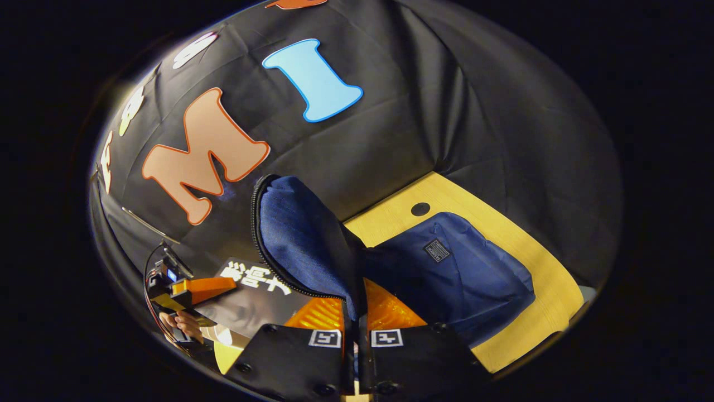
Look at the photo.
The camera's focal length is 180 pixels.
[INFO] depth at the spot at (403, 324) (inches): 2.9
[INFO] depth at the spot at (473, 206) (inches): 14.0
[INFO] depth at the spot at (503, 176) (inches): 18.8
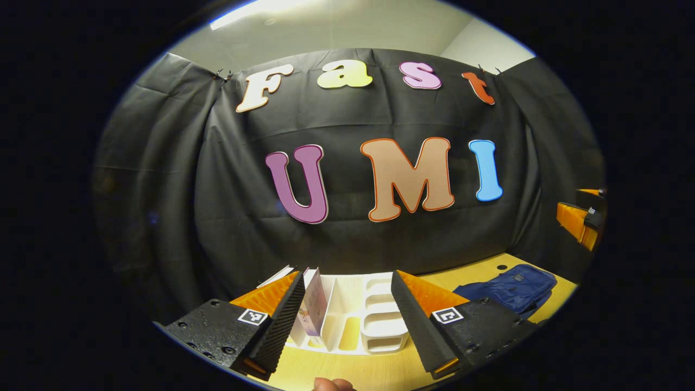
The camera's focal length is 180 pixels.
[INFO] depth at the spot at (300, 115) (inches): 22.6
[INFO] depth at the spot at (229, 131) (inches): 23.4
[INFO] depth at the spot at (467, 220) (inches): 22.8
